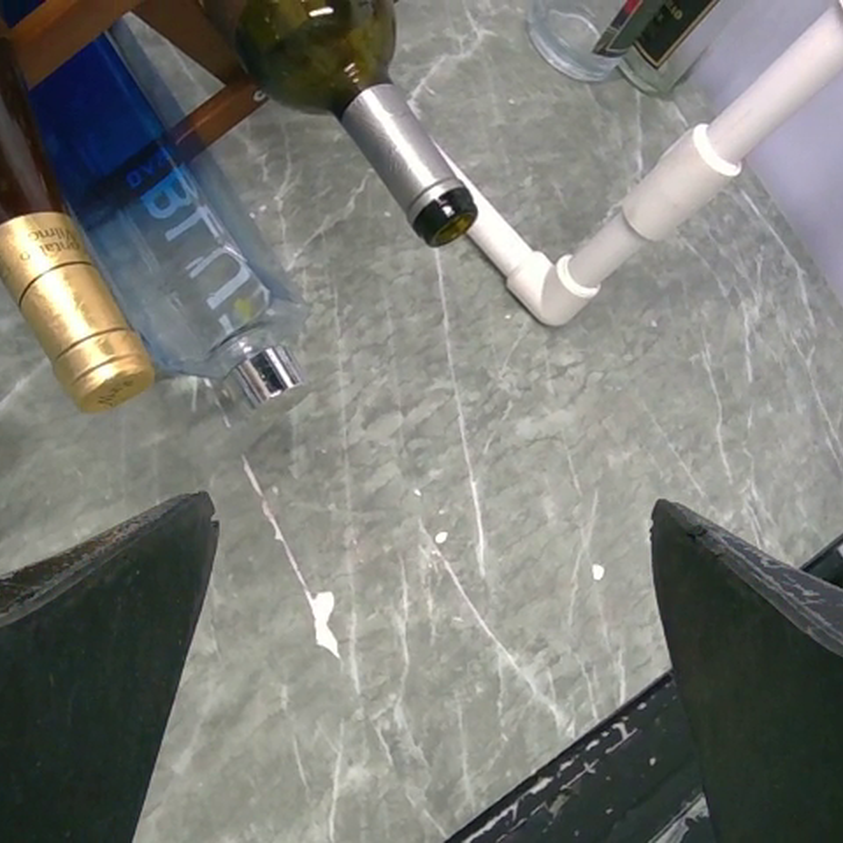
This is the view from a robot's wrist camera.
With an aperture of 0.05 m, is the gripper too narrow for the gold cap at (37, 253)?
nope
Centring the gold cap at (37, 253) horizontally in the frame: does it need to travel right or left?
right
